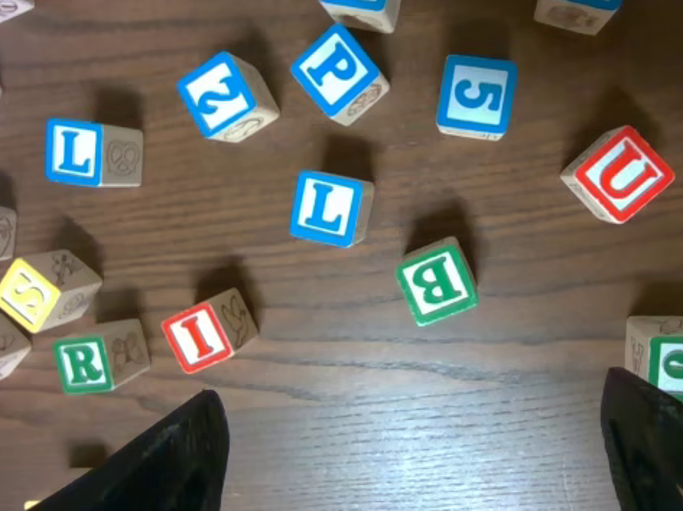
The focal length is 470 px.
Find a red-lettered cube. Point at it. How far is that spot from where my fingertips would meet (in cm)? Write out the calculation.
Where the fingertips would meet: pixel (398, 420), depth: about 9.5 cm
Red-lettered cube: pixel (210, 329), depth: about 22.7 cm
Ahead = object depth - fingertip depth = 22.7 - 9.5 = 13.2 cm
Right of the fingertips: about -9.2 cm
Down from the fingertips: about 0.5 cm
Total distance = sqrt(ahead^2 + right^2 + down^2) = sqrt(13.2^2 + (-9.2)^2 + 0.5^2) = 16.1 cm
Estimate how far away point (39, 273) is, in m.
0.237
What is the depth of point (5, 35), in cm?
25.4
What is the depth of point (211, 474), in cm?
8.7
